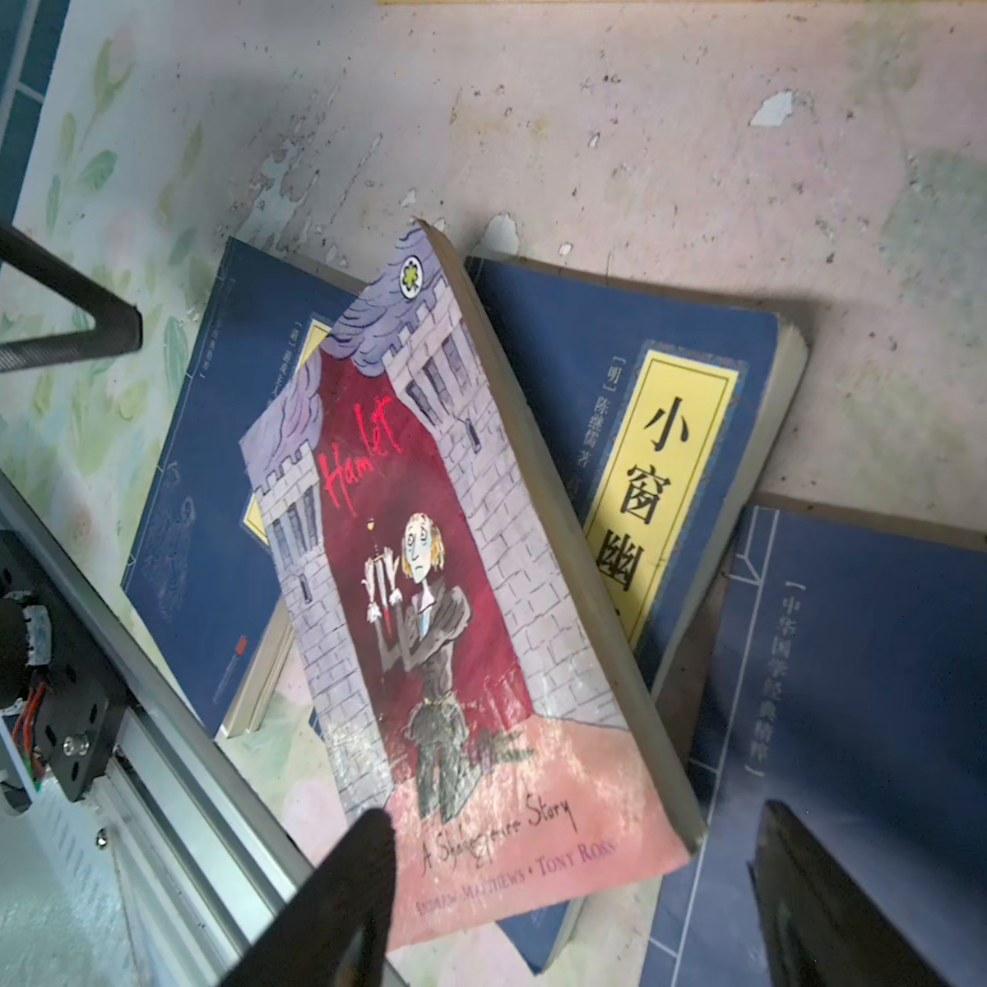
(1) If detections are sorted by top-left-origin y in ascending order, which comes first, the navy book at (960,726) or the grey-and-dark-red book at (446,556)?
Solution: the grey-and-dark-red book
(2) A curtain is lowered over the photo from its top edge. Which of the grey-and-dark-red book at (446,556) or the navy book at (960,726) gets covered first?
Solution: the grey-and-dark-red book
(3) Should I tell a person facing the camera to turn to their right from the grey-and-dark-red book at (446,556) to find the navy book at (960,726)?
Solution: no
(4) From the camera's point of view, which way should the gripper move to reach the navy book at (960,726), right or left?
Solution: right
